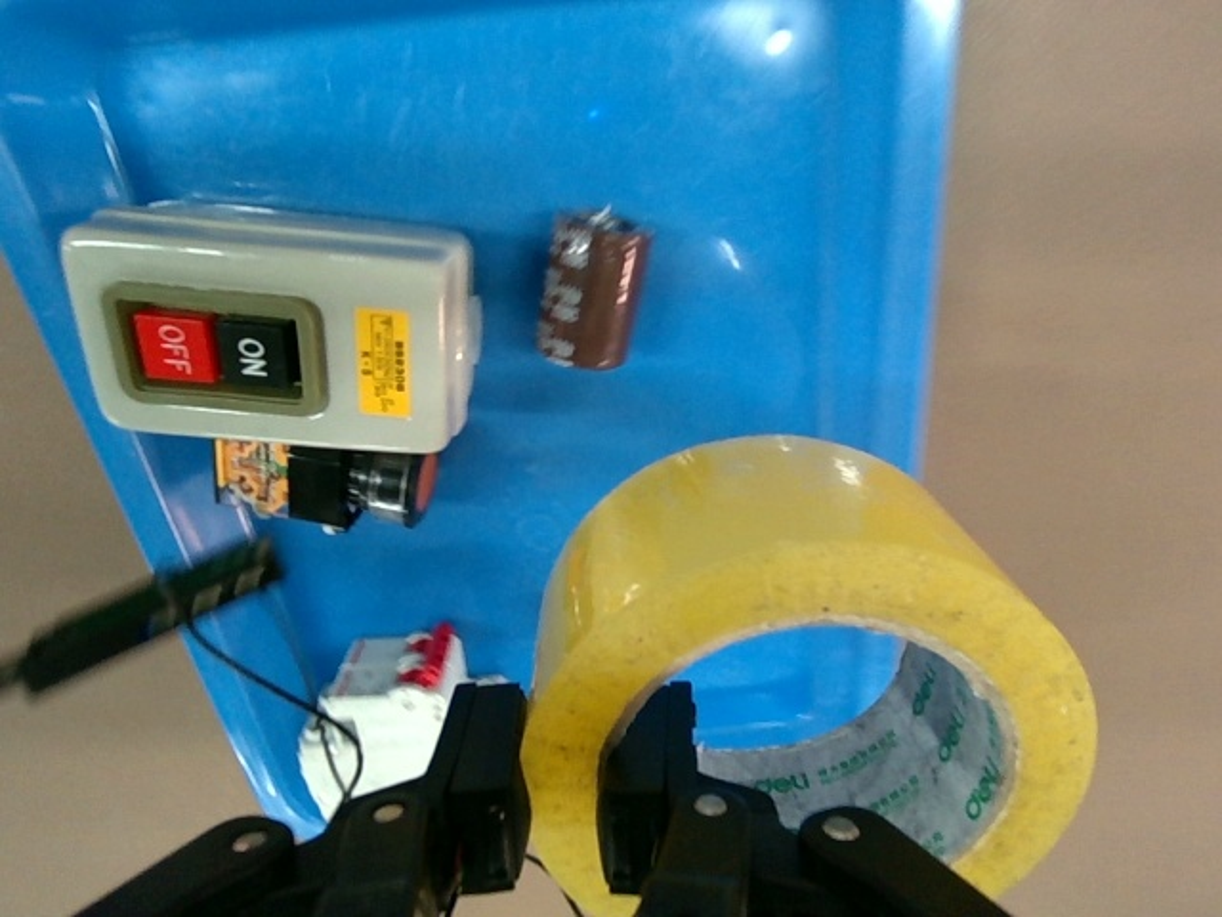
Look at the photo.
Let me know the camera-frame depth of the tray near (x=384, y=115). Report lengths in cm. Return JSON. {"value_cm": 21.7}
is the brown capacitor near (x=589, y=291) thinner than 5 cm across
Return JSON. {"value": true}
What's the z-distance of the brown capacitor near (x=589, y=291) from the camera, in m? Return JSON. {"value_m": 0.216}
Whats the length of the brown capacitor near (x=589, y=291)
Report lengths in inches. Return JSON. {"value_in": 1.9}
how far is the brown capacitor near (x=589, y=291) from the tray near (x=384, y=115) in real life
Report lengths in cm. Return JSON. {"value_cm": 8.0}
